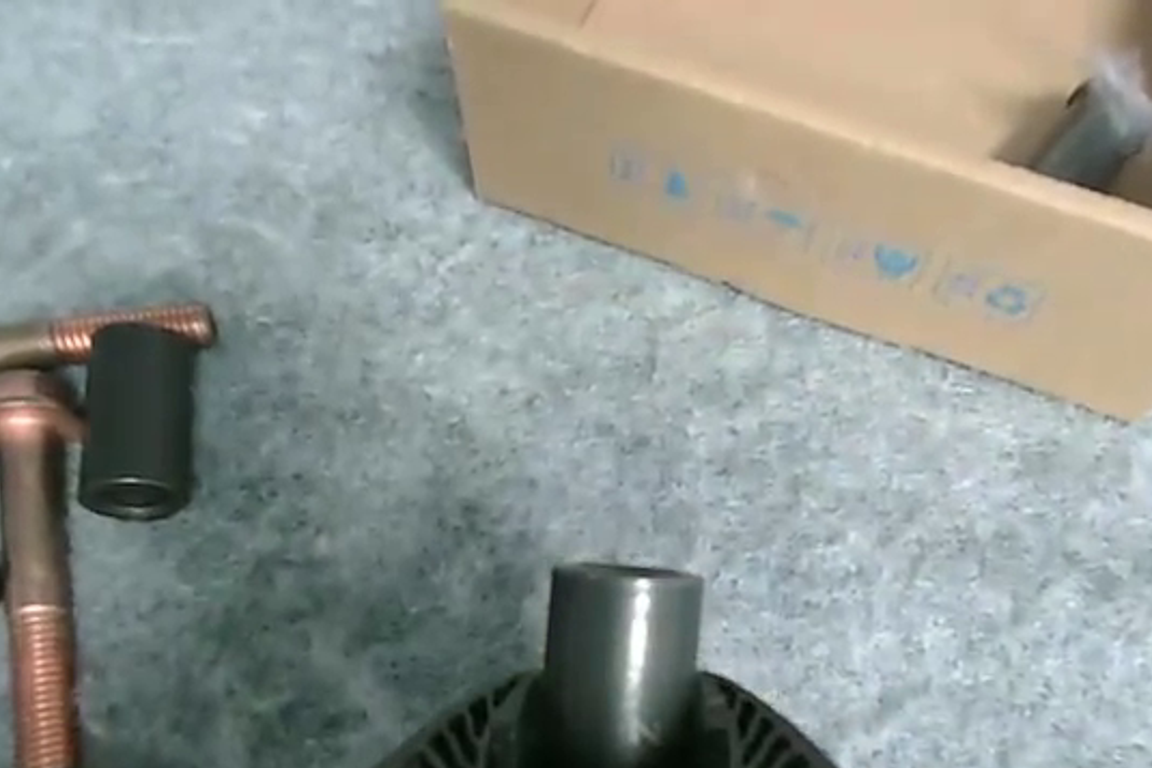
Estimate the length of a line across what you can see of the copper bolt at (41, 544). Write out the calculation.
True size ~ 7.0 cm
Edge pixels: (15, 373), (75, 757)
Apparent size = sqrt((75 - 15)**2 + (757 - 373)**2) = 389 px
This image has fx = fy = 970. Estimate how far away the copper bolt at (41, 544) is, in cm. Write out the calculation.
Depth = focal length * true size / apparent size = 970 * 7.0 / 389 = 17.5 cm
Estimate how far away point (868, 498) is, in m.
0.191
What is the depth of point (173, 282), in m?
0.201
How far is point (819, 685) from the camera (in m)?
0.175
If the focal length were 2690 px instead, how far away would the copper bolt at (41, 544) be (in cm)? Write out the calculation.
Depth = focal length * true size / apparent size = 2690 * 7.0 / 389 = 48.4 cm
